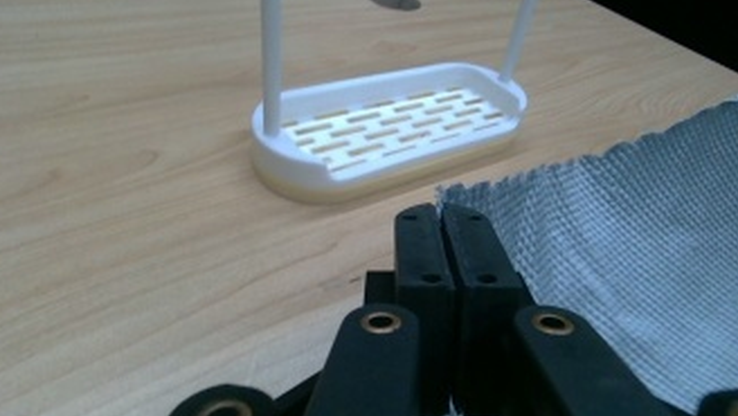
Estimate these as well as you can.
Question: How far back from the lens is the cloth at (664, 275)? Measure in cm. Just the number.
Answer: 20.0

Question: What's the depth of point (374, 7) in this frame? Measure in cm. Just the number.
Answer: 43.6

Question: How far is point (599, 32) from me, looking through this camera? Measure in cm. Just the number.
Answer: 48.2

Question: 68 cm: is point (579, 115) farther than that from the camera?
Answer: No

